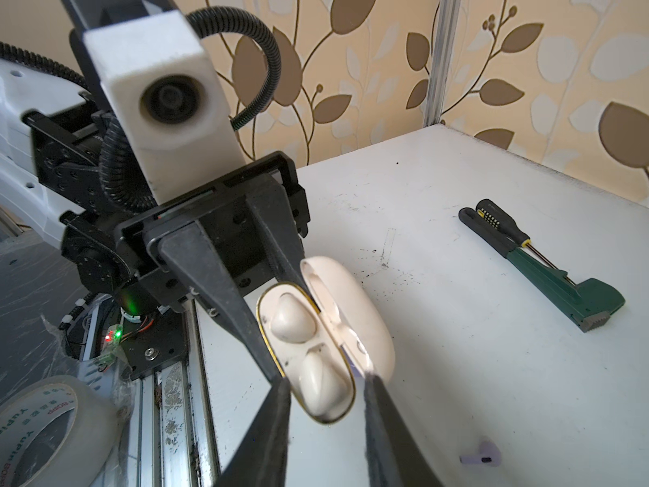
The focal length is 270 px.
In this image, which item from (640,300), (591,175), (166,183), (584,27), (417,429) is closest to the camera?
(166,183)

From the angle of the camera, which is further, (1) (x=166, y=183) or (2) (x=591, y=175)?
(2) (x=591, y=175)

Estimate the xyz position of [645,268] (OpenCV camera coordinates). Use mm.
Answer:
(428, 31, 365)

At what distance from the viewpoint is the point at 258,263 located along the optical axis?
0.172 metres

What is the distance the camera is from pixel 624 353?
0.948ft

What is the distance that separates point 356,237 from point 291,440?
279 mm

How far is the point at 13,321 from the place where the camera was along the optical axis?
0.382 metres

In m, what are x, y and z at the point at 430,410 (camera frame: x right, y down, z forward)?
(0.102, 0.150, 0.266)

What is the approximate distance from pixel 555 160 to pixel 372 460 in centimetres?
71.0

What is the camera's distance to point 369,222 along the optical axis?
47.7 cm

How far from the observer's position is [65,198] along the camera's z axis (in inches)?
9.20

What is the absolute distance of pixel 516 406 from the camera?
26.3 cm

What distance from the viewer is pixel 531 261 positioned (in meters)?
0.365

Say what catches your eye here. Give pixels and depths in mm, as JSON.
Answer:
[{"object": "tape roll", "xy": [23, 435], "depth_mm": 262}, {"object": "lilac bud", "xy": [480, 457], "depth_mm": 237}, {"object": "lid", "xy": [356, 303], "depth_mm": 109}]

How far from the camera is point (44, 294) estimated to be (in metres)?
0.415

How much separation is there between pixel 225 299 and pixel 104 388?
0.295 metres

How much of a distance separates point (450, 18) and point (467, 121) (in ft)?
0.756

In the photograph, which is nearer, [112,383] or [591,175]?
[112,383]
